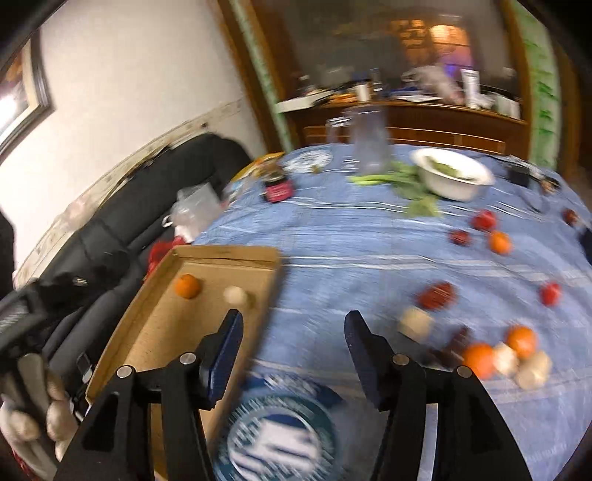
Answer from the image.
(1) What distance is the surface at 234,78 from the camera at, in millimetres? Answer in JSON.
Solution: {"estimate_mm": 1259}
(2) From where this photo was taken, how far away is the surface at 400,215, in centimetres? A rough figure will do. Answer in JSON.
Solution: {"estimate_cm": 32}
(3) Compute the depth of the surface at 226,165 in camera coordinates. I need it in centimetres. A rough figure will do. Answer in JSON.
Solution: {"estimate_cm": 118}
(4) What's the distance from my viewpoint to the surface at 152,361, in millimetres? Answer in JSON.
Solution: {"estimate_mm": 238}
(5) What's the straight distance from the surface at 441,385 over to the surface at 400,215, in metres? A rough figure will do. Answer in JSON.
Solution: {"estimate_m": 0.31}
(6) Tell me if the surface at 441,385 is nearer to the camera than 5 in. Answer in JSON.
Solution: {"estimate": true}
